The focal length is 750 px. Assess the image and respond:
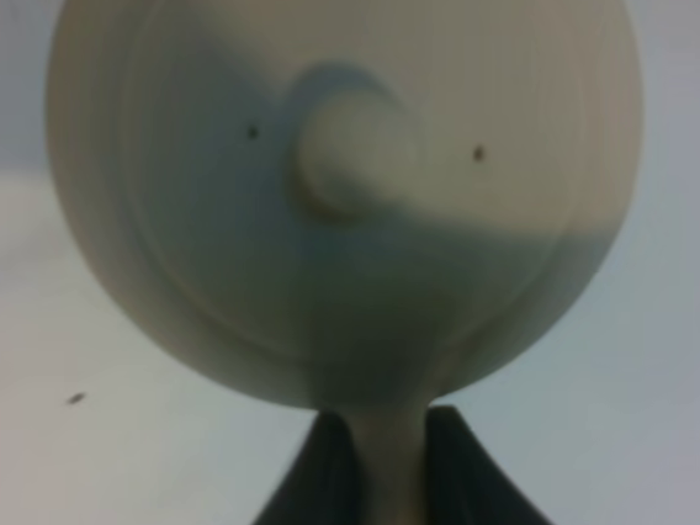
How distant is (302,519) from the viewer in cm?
8.6

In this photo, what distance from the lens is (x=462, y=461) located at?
0.10 metres

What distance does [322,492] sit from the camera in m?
0.09

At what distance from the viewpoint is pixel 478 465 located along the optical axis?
3.84 inches

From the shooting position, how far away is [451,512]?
89mm

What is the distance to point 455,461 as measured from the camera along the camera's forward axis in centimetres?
9.7
